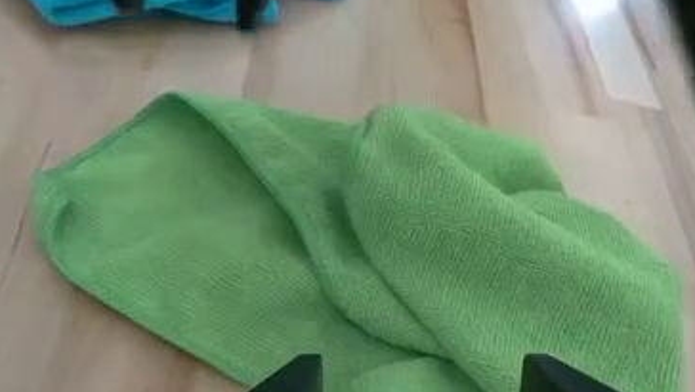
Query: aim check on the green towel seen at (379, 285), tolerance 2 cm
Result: no
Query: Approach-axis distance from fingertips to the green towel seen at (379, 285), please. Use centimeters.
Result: Something like 13.1 cm.
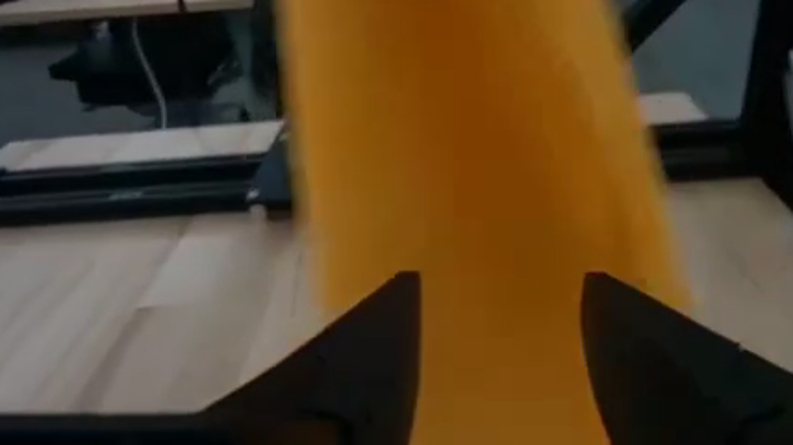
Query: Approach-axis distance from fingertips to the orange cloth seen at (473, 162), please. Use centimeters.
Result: Something like 3.9 cm.
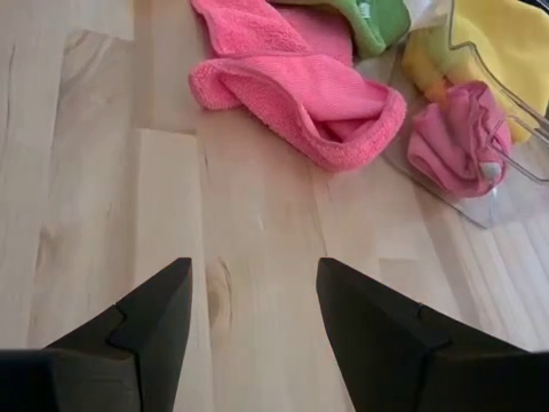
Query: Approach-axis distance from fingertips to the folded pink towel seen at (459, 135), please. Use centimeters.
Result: Something like 22.7 cm.
